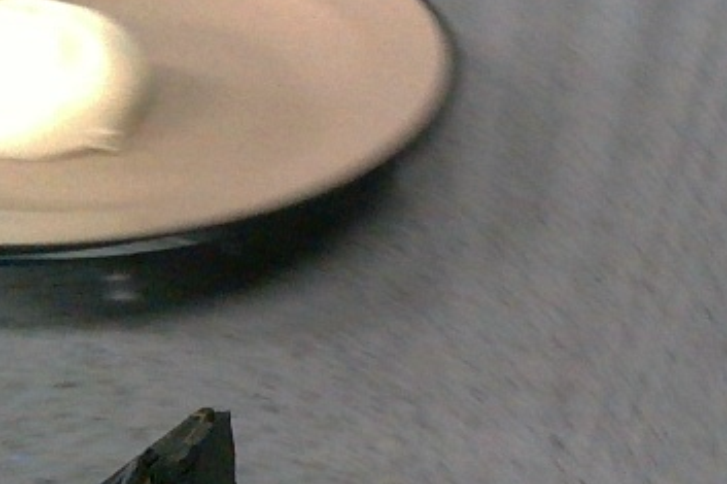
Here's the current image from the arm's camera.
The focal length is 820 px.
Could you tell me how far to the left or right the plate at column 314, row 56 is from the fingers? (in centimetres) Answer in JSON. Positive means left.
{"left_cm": 7.1}
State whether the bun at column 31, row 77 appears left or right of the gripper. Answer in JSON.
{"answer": "left"}
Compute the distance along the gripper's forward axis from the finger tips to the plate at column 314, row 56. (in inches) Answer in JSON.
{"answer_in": 9.0}
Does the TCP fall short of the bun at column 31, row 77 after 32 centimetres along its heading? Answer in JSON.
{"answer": false}
